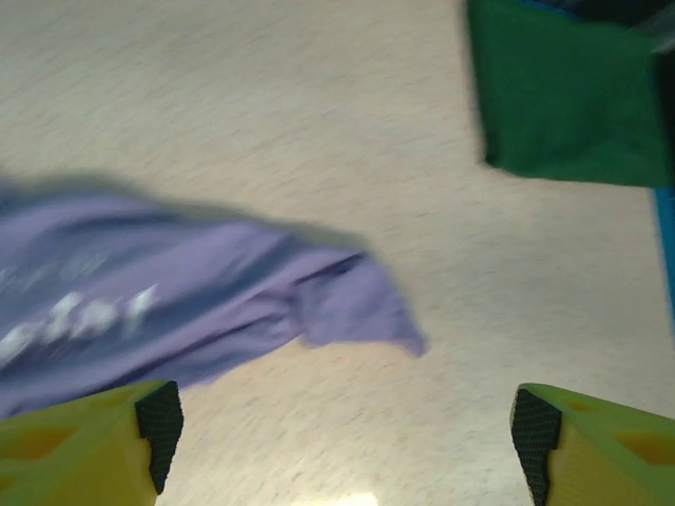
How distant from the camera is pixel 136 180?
32.6 centimetres

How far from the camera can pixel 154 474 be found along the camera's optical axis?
0.083 meters

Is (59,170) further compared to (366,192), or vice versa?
(366,192)

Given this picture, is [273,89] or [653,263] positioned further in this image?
[653,263]

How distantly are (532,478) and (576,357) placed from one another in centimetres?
47.2

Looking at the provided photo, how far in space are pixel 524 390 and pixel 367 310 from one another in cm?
27.4

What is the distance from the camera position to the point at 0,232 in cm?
26.0

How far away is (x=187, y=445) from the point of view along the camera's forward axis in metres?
0.314

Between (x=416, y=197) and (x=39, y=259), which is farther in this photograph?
(x=416, y=197)

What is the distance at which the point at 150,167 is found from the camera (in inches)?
13.07

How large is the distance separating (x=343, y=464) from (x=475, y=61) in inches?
17.81

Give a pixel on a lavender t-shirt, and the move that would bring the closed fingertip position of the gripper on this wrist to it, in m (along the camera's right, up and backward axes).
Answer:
[212,296], offset (-0.097, 0.000, -0.221)

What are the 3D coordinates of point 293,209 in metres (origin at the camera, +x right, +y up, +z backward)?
(-0.040, 0.039, -0.374)

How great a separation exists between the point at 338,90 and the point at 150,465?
1.273 ft

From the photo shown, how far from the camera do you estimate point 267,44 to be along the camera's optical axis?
1.268 ft

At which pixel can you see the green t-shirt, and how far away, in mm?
[570,95], 516 mm

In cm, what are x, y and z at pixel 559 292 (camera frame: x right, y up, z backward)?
(26.5, -4.8, -48.6)

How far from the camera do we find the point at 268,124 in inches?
14.80

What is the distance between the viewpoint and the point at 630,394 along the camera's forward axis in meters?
0.508
